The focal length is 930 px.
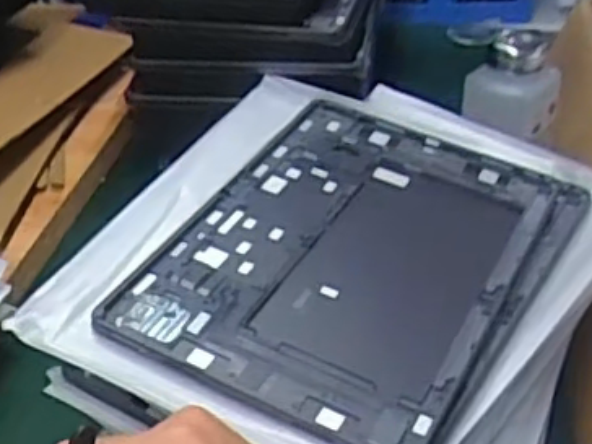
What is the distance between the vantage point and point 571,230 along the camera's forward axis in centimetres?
55.2

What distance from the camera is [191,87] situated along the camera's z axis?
0.649m

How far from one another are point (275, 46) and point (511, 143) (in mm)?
164

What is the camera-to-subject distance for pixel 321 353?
444 mm

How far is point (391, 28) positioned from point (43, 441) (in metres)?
0.563

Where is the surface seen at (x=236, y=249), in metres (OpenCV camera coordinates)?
(-0.032, 0.015, 0.497)

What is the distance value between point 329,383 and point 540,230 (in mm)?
183

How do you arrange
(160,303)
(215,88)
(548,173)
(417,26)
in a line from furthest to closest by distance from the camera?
(417,26)
(215,88)
(548,173)
(160,303)

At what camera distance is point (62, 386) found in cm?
45.6

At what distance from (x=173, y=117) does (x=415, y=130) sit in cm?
17.5

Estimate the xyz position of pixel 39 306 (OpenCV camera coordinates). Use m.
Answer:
(-0.124, 0.041, 0.440)

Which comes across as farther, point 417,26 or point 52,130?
point 417,26

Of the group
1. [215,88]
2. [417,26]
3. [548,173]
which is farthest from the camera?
[417,26]

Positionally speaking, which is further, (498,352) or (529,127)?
(529,127)

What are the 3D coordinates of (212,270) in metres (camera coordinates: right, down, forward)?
(-0.044, 0.025, 0.480)

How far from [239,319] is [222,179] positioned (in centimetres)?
12.0

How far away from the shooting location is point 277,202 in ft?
1.760

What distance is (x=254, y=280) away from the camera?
18.89 inches

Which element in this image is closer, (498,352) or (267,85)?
(498,352)

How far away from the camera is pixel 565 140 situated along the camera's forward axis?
2.357 feet

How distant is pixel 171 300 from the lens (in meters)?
0.462

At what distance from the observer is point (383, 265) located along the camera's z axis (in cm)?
51.3

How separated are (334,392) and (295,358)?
0.026 m
